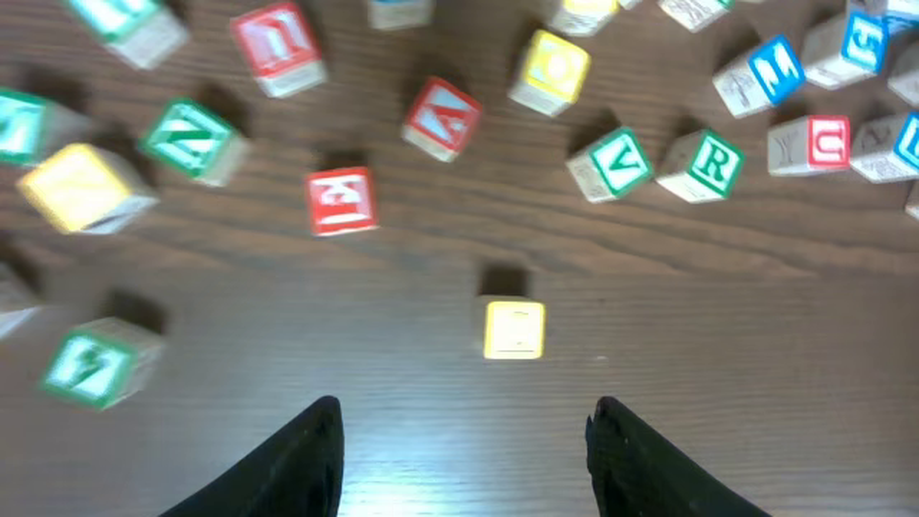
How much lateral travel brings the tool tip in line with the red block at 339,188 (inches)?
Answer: Left: 2.3 inches.
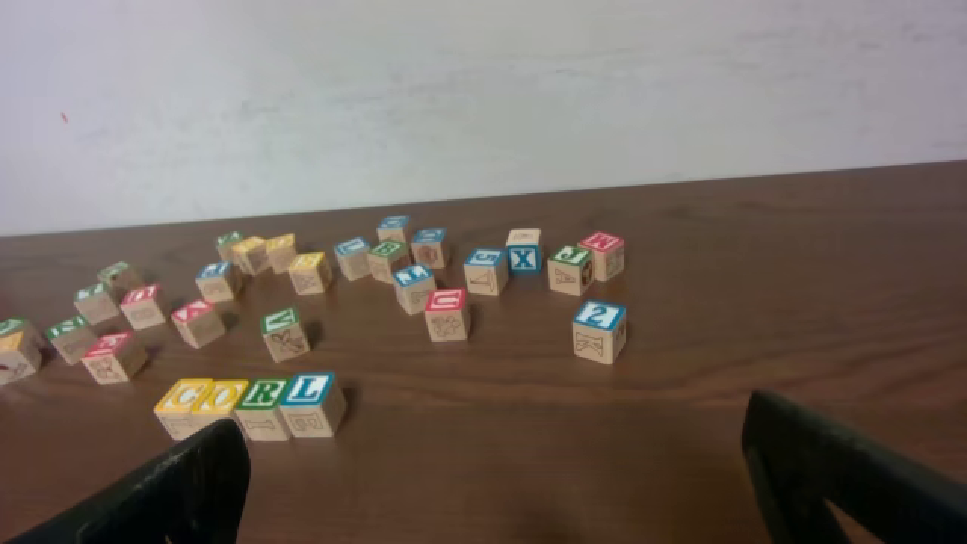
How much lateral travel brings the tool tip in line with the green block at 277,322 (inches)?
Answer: Left: 6.5 inches.
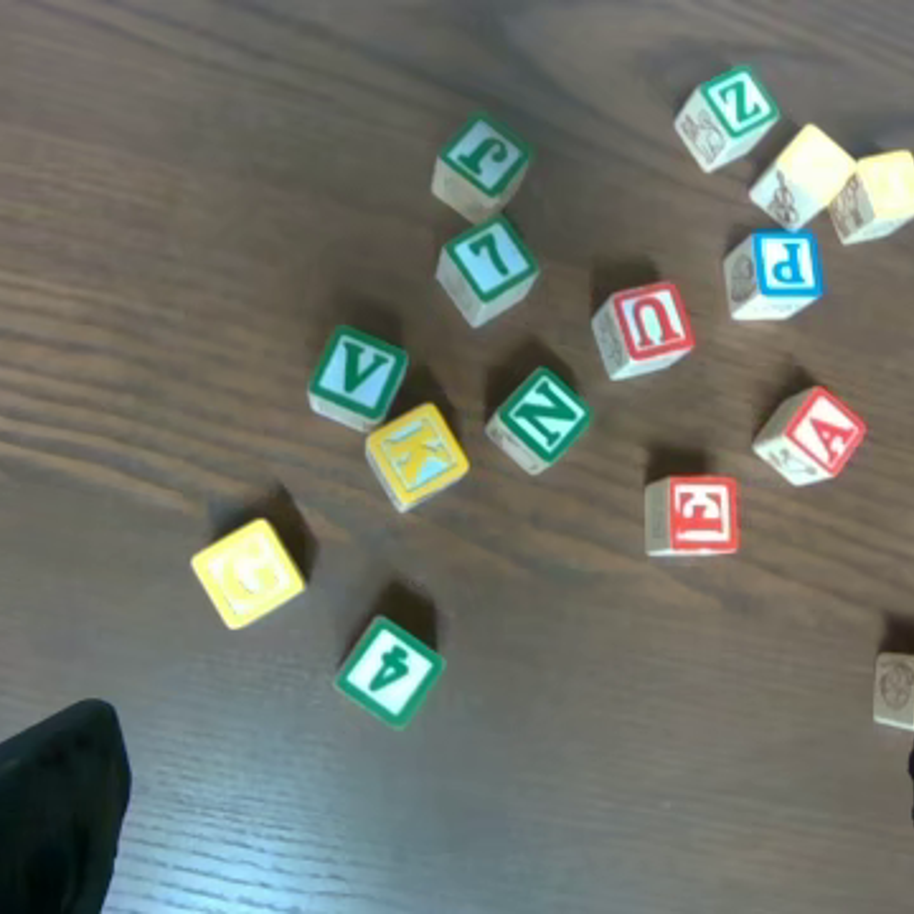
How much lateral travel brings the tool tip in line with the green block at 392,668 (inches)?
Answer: Left: 1.7 inches.
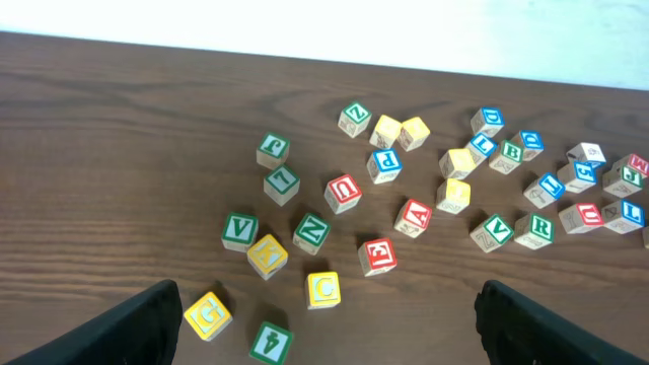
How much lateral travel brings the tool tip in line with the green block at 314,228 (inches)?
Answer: Left: 0.5 inches.
